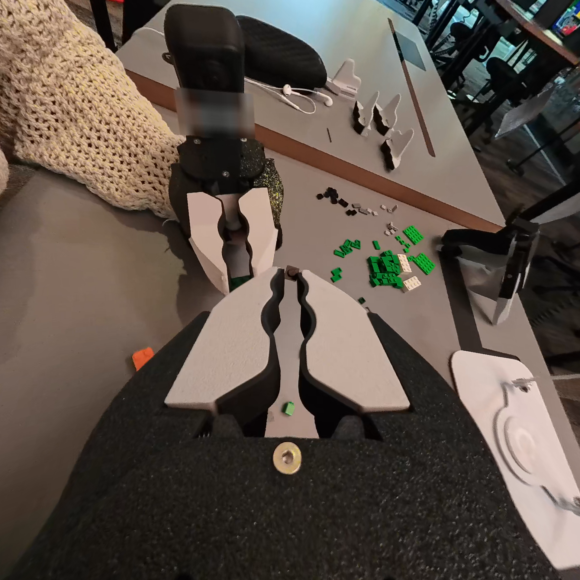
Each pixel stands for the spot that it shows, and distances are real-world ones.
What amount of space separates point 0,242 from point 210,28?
25.8cm

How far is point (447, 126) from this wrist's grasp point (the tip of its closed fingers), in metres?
0.809

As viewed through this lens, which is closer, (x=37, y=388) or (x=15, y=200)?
(x=37, y=388)

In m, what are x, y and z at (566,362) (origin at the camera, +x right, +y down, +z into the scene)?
(1.710, 0.449, 1.503)

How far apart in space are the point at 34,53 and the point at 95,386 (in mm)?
300

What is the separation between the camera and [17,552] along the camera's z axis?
0.505 ft

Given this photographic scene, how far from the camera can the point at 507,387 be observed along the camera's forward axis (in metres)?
0.346

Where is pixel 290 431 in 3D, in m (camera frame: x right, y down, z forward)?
(0.000, 0.138, 0.237)

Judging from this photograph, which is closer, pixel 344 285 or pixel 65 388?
pixel 65 388

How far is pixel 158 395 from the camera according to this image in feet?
0.213

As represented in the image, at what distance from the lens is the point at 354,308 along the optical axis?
9.8 centimetres

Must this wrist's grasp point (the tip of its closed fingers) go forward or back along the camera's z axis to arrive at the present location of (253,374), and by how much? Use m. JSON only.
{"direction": "back", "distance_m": 0.073}

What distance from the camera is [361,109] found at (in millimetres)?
492

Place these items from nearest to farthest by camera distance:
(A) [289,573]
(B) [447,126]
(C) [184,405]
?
(A) [289,573] → (C) [184,405] → (B) [447,126]

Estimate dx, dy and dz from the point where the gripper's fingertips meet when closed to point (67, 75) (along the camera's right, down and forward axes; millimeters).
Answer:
(-215, -197, 91)

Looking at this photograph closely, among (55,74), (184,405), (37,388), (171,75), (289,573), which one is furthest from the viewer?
(171,75)

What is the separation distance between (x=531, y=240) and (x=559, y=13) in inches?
171.45

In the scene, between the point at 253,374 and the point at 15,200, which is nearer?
the point at 253,374

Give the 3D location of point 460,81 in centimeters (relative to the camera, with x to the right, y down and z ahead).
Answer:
(244.2, -298.7, 348.4)

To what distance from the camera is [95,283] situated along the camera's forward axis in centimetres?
23.5

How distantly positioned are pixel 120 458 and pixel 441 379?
0.083 meters

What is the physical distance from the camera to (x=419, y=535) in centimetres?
4.0

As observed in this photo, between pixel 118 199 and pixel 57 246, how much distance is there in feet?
0.240

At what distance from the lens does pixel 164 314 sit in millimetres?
244

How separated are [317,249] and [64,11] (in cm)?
34.7

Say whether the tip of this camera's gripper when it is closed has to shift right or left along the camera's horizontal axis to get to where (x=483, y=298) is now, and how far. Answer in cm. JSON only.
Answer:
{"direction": "right", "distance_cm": 34.2}

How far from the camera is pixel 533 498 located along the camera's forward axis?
0.288 metres
